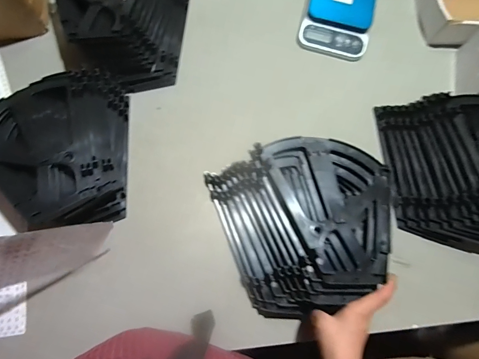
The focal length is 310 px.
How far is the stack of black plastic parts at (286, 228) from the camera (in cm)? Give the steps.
Edge pixels: (204, 182), (389, 182)
Real span ~ 31.7 cm
Span in the image = 389 - 204 = 185 px
Depth = focal length * real span / span in the image = 310 * 31.7 / 185 = 53.1 cm
